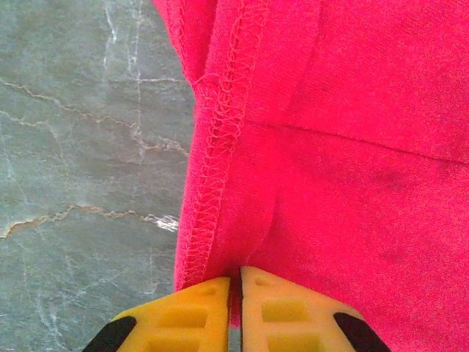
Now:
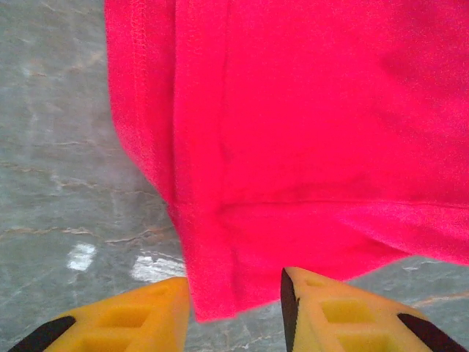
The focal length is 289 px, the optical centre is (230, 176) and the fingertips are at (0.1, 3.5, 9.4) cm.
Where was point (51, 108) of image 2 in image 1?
[138, 20]
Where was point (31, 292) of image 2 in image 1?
[96, 295]
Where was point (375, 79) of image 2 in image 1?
out of view
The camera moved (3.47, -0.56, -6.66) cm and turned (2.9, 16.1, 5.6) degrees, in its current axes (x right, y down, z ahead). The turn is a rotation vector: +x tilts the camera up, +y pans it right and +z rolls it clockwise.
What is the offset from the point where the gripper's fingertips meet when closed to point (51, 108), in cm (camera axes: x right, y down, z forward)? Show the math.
Same point in image 1: (138, 20)
Lens distortion: small
Without the rotation = (138, 20) rotated by (-2.9, -16.1, -5.6) degrees = (24, 32)
Shift in y = 32 - 108 = -76 px
Pixels from centre = 32 - 176 = -144 px
Depth = (focal length * move down - pixels from centre * move ahead) / shift = (289 * (-0.56) - (-144) * (-6.66)) / (-76) = (-161.84 - 959.04) / (-76) = -1120.88 / (-76) = 14.7 cm
Right of the camera = (x - centre x) * depth / focal length = (51 - 230) * 14.7 / 289 = -9.1 cm
Down from the camera = (y - centre y) * depth / focal length = (108 - 176) * 14.7 / 289 = -3.5 cm
From the fingertips = (right, down, depth) - fingertips = (-9.1, -3.5, 14.7) - (0.1, 3.5, 9.4) = (-9.2, -7.0, 5.3) cm
Is that point where the fingertips would close? no
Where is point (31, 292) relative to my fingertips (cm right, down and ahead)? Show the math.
Same point in image 1: (96, 295)
Lens distortion: small
Without the rotation = (96, 295) rotated by (-2.9, -16.1, -5.6) degrees = (-9, 358)
Shift in y = 358 - 292 = 66 px
Pixels from centre = 358 - 176 = 182 px
Depth = (focal length * move down - pixels from centre * move ahead) / shift = (289 * (-0.56) - 182 * (-6.66)) / 66 = (-161.84 - (-1212.12)) / 66 = 1050.28 / 66 = 15.9 cm
Right of the camera ~ -11.1 cm
Down from the camera ~ 6.5 cm
From the fingertips = (right, down, depth) - fingertips = (-11.1, 6.5, 15.9) - (0.1, 3.5, 9.4) = (-11.2, 3.0, 6.5) cm
Is that point where the fingertips would close? no
